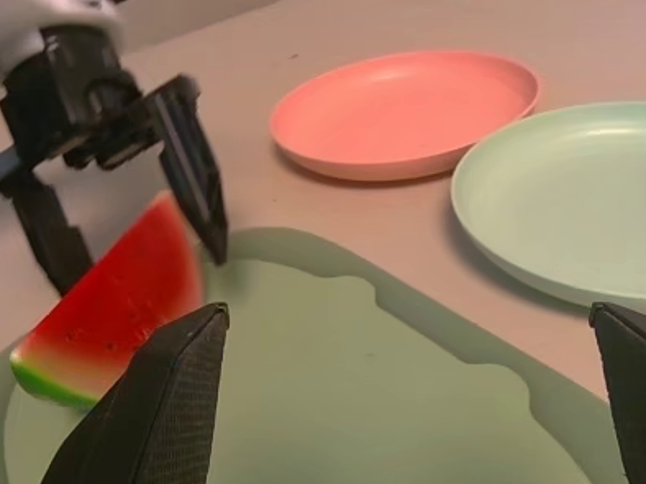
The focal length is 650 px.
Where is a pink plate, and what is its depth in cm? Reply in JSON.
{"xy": [387, 117], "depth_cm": 48.3}
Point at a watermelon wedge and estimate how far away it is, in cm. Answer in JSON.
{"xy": [146, 281], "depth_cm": 30.2}
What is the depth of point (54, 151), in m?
0.298
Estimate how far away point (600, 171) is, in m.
0.378
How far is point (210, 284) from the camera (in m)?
0.360
